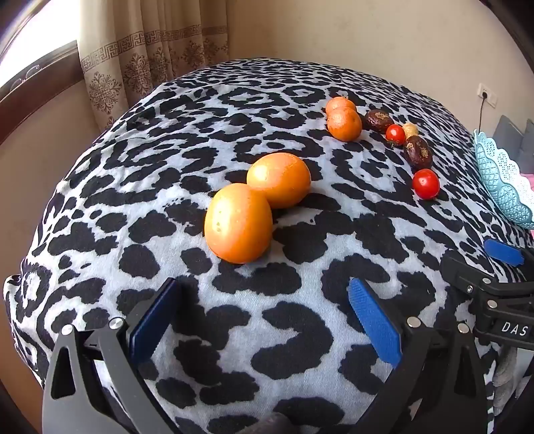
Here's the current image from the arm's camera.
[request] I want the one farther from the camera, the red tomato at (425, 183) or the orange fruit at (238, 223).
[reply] That's the red tomato.
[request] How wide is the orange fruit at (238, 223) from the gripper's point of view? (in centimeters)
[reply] About 3.6cm across.
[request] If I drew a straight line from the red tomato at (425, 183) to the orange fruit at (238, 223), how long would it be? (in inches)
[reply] Looks like 6.7in.
